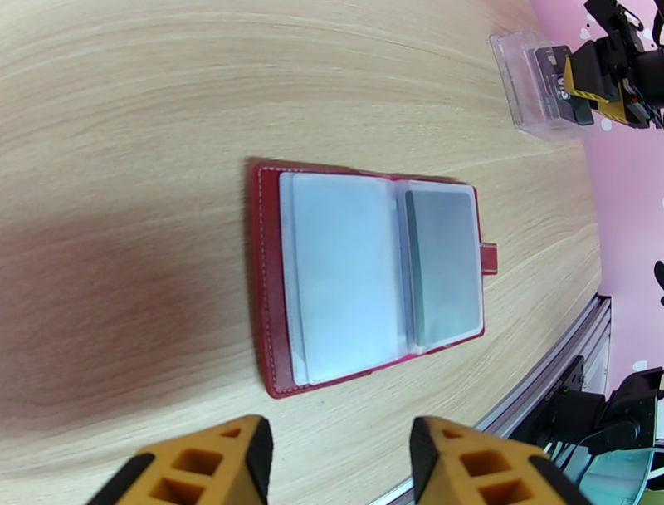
**Looking at the wallet located at x=372, y=263, how wide is it? I need it in centimeters. Number only.**
9.9

**Checking: how far is the wallet located at x=372, y=263 from my camera right now? I need it in centimeters. Number only.**
16.7

